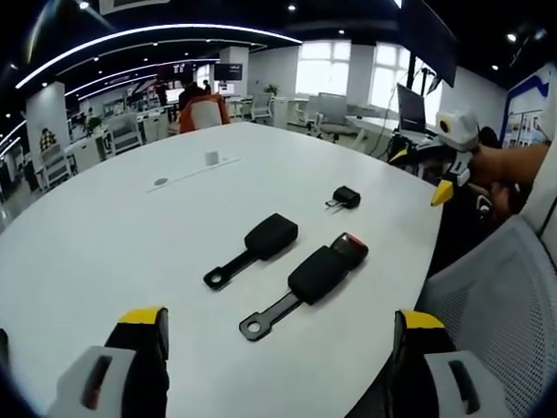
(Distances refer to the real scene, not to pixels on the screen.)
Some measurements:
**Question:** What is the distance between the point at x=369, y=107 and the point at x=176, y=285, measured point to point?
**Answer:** As the crow flies, the point at x=369, y=107 to the point at x=176, y=285 is 4598 millimetres.

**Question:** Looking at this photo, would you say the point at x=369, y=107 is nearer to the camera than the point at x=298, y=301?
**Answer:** No.

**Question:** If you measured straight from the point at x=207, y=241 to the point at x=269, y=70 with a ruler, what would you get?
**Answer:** The segment joining the point at x=207, y=241 and the point at x=269, y=70 has a length of 6148 millimetres.

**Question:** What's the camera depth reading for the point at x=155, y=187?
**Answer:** The point at x=155, y=187 appears at a camera distance of 425 millimetres.

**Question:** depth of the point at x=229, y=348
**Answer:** The point at x=229, y=348 has a depth from the camera of 166 millimetres.

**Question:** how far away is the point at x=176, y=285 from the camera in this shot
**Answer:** The depth of the point at x=176, y=285 is 223 millimetres.

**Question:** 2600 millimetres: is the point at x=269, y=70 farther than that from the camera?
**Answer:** Yes.

